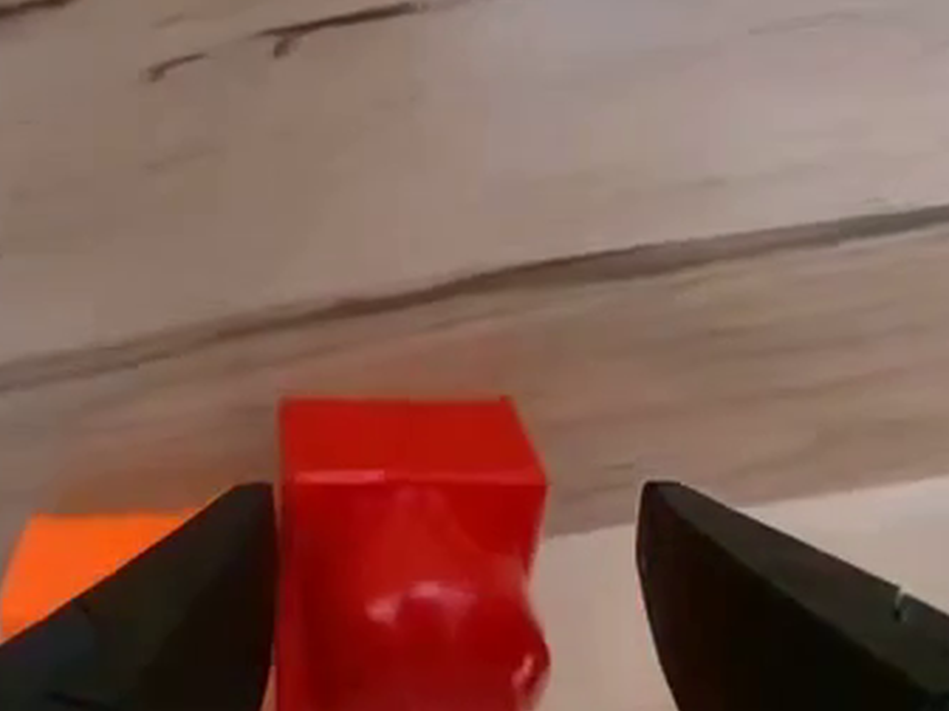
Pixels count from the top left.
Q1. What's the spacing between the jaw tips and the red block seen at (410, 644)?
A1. It measures 19 mm.

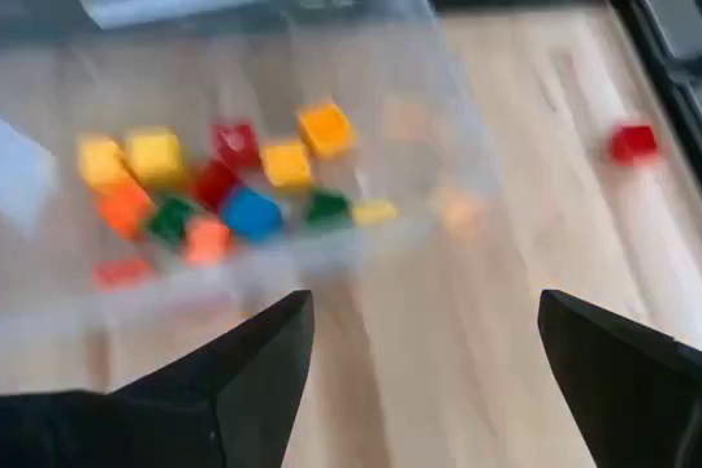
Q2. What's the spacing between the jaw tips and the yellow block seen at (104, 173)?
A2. It measures 285 mm.

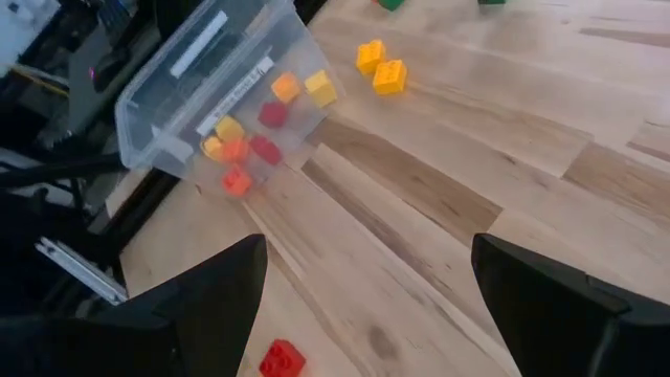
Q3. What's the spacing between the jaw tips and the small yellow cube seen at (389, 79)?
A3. It measures 320 mm.

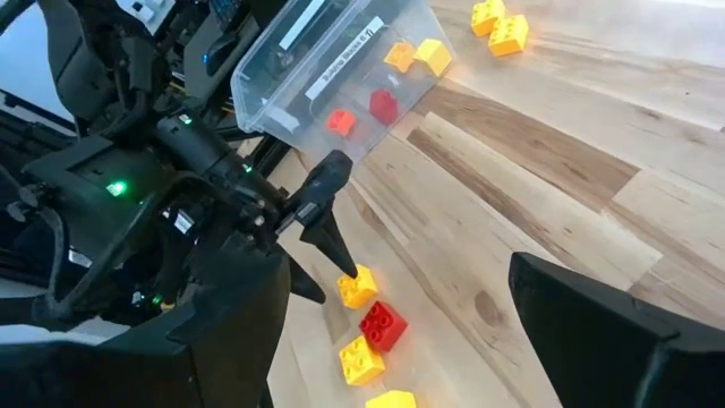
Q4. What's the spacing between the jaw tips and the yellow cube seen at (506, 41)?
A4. It measures 356 mm.

